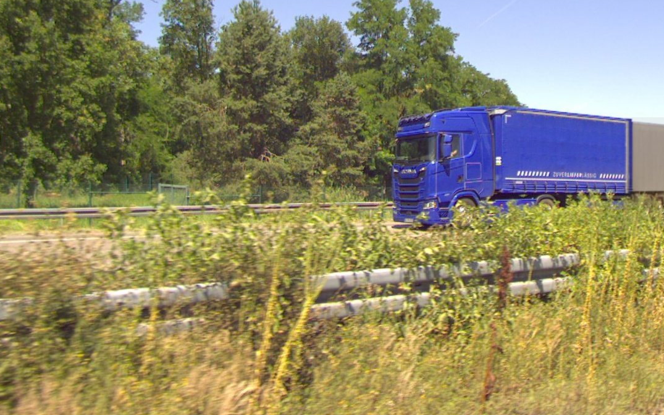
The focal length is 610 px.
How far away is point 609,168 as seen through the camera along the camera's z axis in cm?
2333

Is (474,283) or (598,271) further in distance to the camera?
(598,271)

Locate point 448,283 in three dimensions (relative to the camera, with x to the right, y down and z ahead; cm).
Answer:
(86, 53, 447)

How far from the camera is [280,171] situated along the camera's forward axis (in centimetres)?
4246

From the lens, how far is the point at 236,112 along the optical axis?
42.0 metres

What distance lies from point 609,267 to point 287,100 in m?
39.6

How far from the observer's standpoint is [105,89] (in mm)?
30722

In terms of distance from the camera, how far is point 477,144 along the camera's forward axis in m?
19.9

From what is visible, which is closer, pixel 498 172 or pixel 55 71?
pixel 498 172

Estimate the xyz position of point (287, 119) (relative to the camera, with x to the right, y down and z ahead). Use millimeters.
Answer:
(-3970, -7632, 54542)

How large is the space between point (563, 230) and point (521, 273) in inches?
21.6

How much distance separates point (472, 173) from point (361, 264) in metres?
16.5

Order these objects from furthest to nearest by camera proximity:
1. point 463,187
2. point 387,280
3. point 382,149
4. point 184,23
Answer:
point 382,149, point 184,23, point 463,187, point 387,280

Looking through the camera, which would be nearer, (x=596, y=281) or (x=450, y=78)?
(x=596, y=281)

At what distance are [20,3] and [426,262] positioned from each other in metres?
32.5

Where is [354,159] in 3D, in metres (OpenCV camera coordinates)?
(2.68, -5.35, 70.49)

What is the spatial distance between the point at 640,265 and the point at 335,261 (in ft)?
9.80

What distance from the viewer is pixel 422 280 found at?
4.48m

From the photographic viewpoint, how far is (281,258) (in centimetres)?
380

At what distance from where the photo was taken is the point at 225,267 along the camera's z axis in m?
3.72

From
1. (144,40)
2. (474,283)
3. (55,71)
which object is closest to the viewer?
(474,283)

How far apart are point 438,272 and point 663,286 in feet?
7.08

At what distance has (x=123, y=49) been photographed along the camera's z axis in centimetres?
5071
